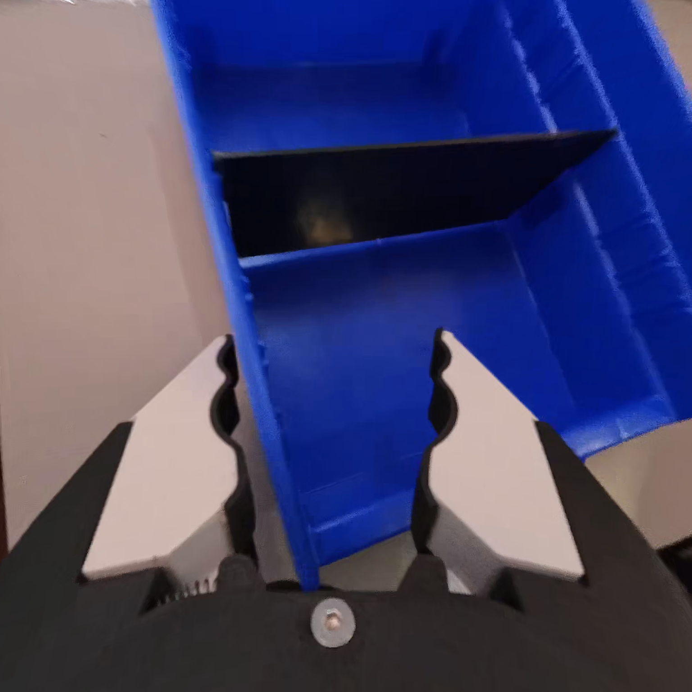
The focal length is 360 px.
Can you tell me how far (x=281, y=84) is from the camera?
0.787 feet

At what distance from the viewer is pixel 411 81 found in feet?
0.88

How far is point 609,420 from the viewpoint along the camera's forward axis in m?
0.18

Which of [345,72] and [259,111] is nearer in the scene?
[259,111]

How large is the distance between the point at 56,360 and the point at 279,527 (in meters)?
0.14

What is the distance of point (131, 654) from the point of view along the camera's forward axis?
4.2cm

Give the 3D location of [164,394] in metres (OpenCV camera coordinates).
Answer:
(-0.049, 0.014, 0.095)

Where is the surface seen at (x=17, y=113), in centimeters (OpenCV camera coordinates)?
(-17.4, -12.2, 19.5)

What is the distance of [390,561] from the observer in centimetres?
18.4

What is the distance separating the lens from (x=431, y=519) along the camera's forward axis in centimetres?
6.9

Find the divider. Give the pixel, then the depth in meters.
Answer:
[394,191], 0.178 meters

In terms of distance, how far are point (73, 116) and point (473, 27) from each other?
0.25 meters

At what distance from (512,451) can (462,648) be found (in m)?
0.04

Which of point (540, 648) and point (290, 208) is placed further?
point (290, 208)

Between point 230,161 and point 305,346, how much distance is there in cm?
9.7

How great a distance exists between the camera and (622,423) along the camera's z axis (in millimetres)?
178

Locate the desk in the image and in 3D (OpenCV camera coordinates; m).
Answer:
(67, 219), at (-0.145, -0.064, 0.187)

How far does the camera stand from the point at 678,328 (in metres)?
0.18

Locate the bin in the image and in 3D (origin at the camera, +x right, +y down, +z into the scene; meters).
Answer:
[370,359], at (0.013, 0.009, 0.209)

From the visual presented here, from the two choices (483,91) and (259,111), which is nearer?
(259,111)
